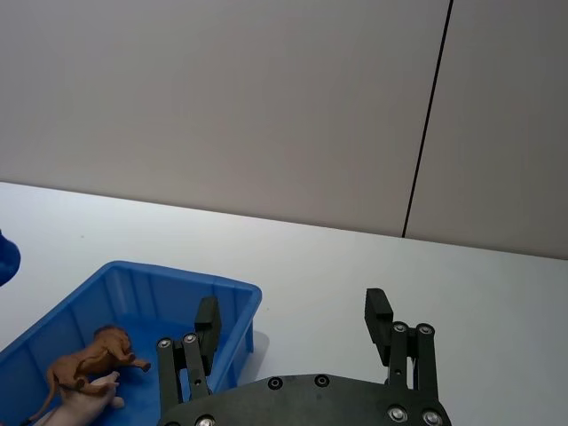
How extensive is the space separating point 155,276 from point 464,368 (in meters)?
0.335

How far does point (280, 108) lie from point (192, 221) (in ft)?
0.784

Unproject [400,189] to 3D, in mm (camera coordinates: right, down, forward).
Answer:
(184, -37, 543)

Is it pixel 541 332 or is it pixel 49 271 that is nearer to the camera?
pixel 541 332

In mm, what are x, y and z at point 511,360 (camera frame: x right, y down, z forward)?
(243, 156, 367)

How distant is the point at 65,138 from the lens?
628 mm

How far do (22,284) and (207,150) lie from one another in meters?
0.319

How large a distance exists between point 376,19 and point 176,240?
0.422m

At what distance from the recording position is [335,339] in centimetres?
38.8

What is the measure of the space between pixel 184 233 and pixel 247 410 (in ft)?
1.600

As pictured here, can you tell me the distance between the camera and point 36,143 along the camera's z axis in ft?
2.125

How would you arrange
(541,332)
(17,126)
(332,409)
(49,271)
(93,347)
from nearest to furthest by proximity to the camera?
(332,409) → (93,347) → (541,332) → (49,271) → (17,126)

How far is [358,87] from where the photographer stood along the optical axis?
0.489 metres

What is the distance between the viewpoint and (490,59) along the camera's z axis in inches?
17.18

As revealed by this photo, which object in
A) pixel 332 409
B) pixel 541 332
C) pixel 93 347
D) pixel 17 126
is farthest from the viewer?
pixel 17 126

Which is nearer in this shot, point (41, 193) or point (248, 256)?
point (248, 256)

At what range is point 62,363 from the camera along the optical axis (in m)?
0.295

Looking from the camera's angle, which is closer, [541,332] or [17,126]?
[541,332]

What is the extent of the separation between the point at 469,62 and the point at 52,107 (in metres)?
0.660

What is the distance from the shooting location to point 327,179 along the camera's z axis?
1.850ft

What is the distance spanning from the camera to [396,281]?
47.3cm

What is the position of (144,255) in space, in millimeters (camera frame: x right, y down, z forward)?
(-203, 61, 512)

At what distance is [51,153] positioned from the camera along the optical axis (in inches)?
25.62
